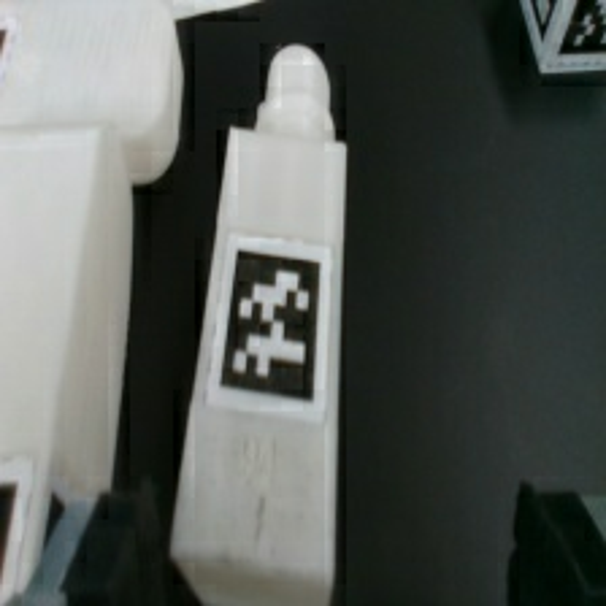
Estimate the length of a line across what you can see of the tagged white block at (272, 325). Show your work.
Real size ≈ 2.9 cm
Opposite edges: (207, 324), (339, 328)
Size in pixels = √((339 - 207)² + (328 - 324)²) = 132 px
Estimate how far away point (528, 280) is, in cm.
13.2
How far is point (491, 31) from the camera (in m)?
0.17
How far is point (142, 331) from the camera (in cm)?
12.6
